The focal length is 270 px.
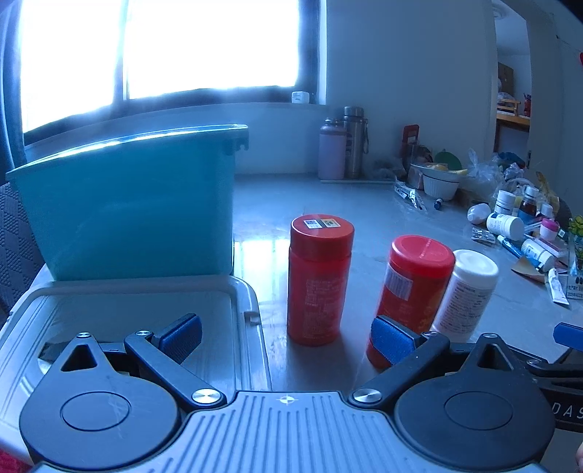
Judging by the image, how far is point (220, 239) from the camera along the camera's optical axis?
11.36 inches

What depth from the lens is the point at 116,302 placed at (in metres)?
0.249

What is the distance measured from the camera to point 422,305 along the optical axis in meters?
0.171

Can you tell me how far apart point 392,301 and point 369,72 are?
2.866ft

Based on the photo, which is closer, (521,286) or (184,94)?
(521,286)

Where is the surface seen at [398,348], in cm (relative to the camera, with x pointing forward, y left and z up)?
(10.3, -4.6, -4.1)

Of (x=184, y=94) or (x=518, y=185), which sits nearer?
(x=518, y=185)

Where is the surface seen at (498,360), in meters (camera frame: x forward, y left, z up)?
(0.069, -0.074, -0.038)

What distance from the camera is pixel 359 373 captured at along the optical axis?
20.4 centimetres

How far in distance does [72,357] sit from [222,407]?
5.9 centimetres

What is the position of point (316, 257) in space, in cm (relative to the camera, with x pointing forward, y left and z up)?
(19.5, -2.0, -0.4)

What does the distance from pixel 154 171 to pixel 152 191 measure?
0.79 inches

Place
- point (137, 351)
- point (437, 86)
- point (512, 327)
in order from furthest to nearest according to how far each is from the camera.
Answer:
point (437, 86)
point (512, 327)
point (137, 351)

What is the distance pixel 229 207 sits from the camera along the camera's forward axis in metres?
0.281

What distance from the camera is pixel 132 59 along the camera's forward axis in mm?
708

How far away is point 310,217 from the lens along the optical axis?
0.215m

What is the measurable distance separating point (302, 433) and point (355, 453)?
12mm

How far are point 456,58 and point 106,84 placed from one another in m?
1.366

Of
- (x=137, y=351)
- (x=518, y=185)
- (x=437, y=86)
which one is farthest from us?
(x=437, y=86)

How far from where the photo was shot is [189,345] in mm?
116

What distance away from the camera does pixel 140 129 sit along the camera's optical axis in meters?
0.730

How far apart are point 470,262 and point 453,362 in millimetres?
143

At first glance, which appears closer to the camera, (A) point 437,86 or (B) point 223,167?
(B) point 223,167
